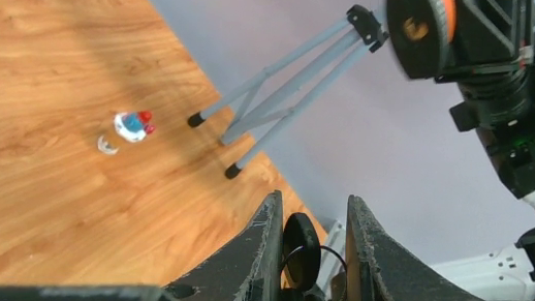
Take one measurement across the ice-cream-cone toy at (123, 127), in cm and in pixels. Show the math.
True size ~ 4.0 cm
Edge pixels: (116, 113), (131, 143)
Apparent size = sqrt((131 - 116)**2 + (143 - 113)**2) = 34 px
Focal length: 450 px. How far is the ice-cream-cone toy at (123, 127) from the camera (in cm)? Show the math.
Distance from the camera = focal length * true size / apparent size = 450 * 4.0 / 34 = 52.9 cm
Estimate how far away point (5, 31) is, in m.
0.531
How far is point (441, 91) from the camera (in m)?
0.794
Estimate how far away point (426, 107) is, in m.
0.809
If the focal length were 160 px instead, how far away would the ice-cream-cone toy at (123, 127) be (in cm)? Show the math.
Distance from the camera = focal length * true size / apparent size = 160 * 4.0 / 34 = 18.8 cm
